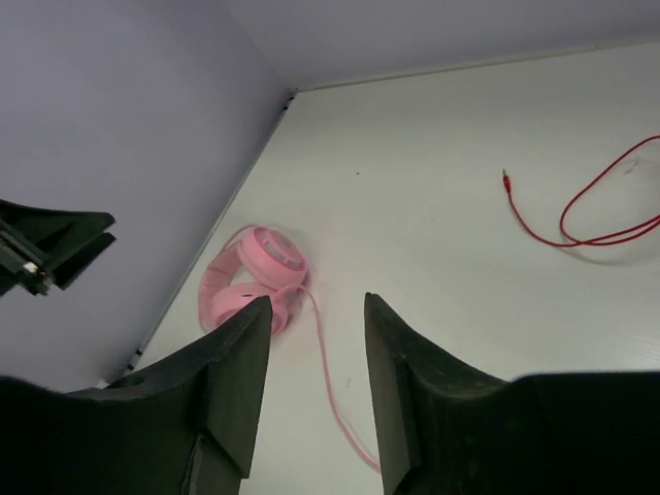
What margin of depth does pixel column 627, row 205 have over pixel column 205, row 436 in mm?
335 millimeters farther.
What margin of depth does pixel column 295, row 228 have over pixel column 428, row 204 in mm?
123 millimeters farther.
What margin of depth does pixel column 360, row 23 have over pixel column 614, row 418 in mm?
653 millimeters farther.
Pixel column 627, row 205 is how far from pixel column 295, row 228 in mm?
About 443 millimeters, straight-line.
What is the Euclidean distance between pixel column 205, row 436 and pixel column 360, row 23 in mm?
approx 746 millimeters
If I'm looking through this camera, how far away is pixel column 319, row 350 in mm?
Roughly 522 millimeters.
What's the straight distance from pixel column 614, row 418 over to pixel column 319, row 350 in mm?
~505 millimeters
